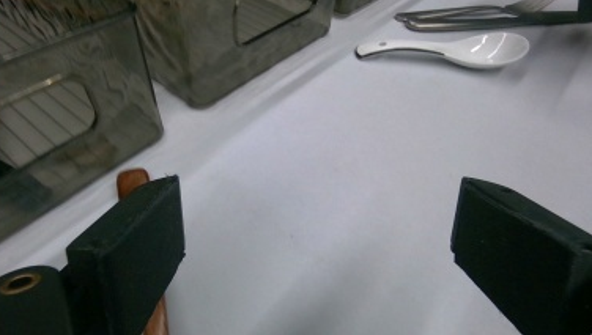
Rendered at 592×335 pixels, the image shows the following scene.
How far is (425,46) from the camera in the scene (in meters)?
0.28

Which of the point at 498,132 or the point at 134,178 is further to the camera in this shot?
the point at 498,132

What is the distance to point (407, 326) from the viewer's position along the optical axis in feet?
0.48

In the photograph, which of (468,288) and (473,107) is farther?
(473,107)

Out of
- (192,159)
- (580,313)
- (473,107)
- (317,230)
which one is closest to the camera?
(580,313)

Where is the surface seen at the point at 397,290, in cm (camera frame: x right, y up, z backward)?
(4.7, -5.7, -15.7)

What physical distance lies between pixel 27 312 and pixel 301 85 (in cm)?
21.8

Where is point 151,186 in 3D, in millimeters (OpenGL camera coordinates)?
(-37, -5, -87)

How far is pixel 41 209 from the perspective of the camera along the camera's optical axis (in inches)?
6.30

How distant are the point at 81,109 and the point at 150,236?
0.575 ft

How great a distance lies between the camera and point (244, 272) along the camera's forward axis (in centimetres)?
15.5

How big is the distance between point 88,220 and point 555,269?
18.0 centimetres

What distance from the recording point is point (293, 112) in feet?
0.75

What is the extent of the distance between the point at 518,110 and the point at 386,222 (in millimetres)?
155

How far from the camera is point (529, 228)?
2.80 inches

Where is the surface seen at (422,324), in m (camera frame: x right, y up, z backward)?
(0.055, -0.069, -0.149)

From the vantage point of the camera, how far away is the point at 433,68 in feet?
0.91

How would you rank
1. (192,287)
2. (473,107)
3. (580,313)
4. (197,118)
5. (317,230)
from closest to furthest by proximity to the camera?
1. (580,313)
2. (192,287)
3. (317,230)
4. (197,118)
5. (473,107)

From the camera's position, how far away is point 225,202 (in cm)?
17.9

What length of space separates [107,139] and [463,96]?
0.24 meters

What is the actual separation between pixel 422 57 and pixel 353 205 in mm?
170

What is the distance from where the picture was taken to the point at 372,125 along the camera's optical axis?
0.750 ft

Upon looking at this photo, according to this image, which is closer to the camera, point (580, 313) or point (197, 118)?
point (580, 313)
